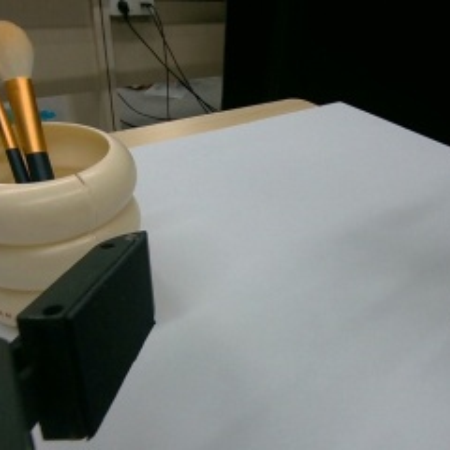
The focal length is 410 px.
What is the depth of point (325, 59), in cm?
135.3
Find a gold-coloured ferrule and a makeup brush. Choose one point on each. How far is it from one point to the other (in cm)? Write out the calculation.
Gold-coloured ferrule: at (17, 85), depth: about 23.8 cm
Makeup brush: at (10, 49), depth: about 23.4 cm
Gap in the image plane: about 2.0 cm
Depth gap = 23.8 - 23.4 = 0.4 cm
Straight-line distance = sqrt(gap in the image plane^2 + depth gap^2) = sqrt(2.0^2 + 0.4^2) = 2.0 cm
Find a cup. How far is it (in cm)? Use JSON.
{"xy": [27, 227], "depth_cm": 19.7}
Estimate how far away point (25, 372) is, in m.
0.063
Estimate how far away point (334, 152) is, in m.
0.509
